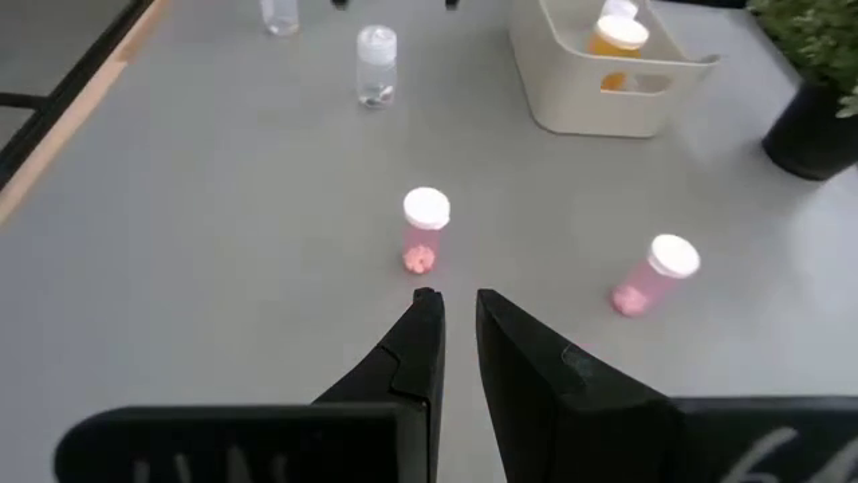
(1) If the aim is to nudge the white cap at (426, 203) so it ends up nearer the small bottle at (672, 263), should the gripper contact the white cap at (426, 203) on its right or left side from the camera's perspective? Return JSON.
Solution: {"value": "left"}
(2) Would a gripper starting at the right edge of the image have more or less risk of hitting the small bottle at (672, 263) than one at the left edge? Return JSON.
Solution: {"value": "more"}
